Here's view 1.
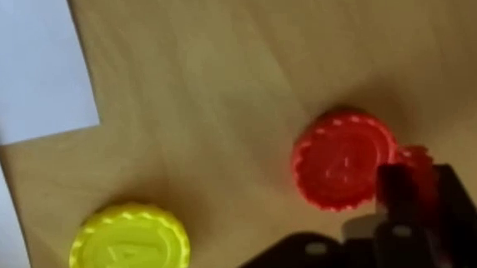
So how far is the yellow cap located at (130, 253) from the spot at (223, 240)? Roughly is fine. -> 1 inch
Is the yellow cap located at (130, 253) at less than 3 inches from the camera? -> no
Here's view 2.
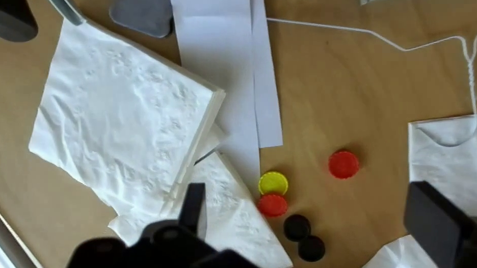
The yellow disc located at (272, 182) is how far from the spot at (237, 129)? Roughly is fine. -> 3 inches
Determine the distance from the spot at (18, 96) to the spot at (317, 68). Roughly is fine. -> 13 inches
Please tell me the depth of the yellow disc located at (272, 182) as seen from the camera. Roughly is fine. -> 16 inches
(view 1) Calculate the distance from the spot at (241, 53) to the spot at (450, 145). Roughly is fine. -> 3 inches
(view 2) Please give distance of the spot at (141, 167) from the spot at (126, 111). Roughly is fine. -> 2 inches
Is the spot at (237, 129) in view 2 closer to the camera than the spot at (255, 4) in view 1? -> no
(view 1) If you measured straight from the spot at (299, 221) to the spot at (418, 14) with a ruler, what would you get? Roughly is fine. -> 3 inches
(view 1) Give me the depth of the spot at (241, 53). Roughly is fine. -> 6 inches
